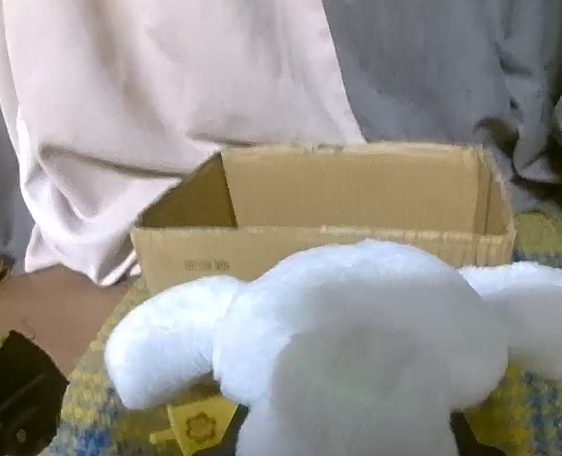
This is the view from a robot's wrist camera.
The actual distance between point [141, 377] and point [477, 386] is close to 9.5 centimetres.
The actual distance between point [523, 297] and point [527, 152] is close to 39.1 centimetres.
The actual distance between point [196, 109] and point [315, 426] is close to 45.2 centimetres.
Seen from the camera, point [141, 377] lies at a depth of 11.8 centimetres.
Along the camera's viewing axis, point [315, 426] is 7.9 centimetres out.
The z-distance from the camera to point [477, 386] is 9.0 centimetres.
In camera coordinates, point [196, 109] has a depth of 48.0 centimetres.
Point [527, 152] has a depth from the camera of 41.9 centimetres.
